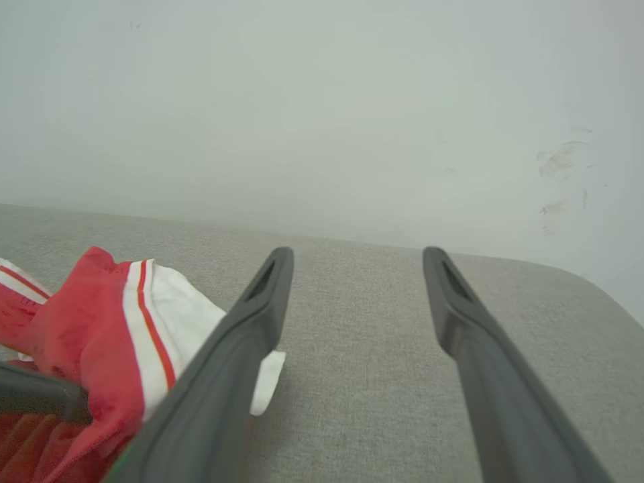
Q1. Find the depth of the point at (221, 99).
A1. 22 in

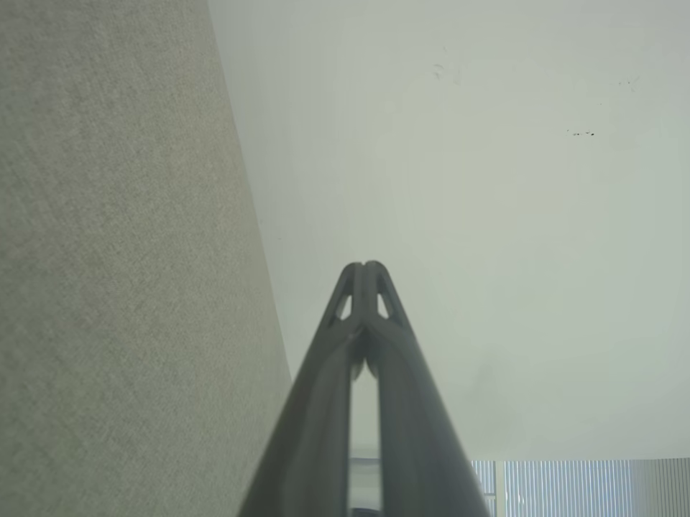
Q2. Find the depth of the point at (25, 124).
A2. 6 in

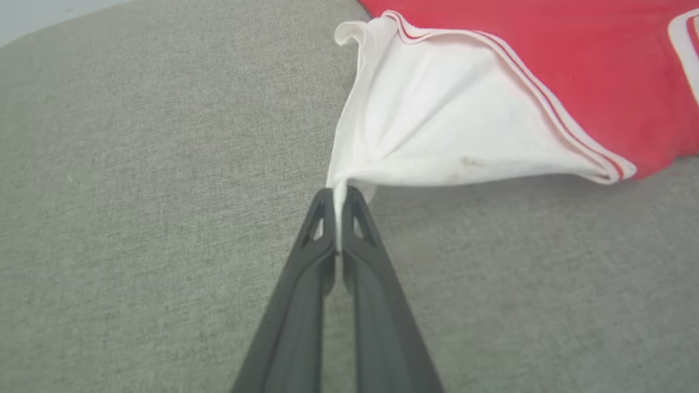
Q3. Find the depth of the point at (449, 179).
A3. 5 in

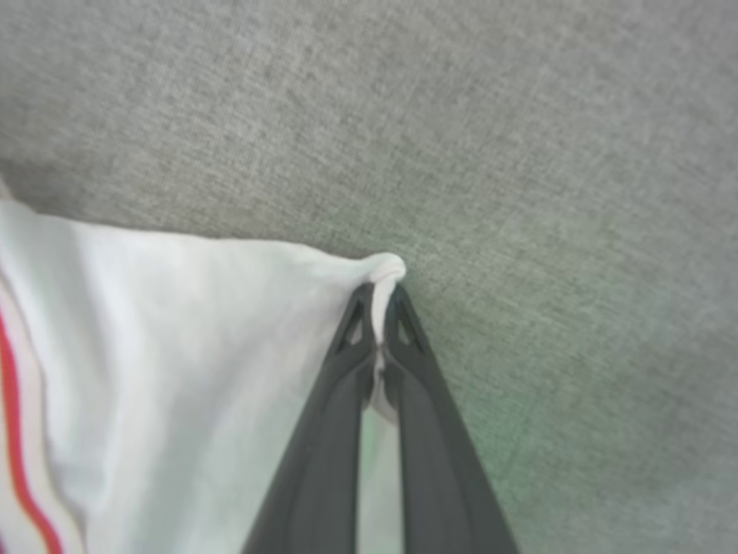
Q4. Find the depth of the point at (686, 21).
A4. 3 in

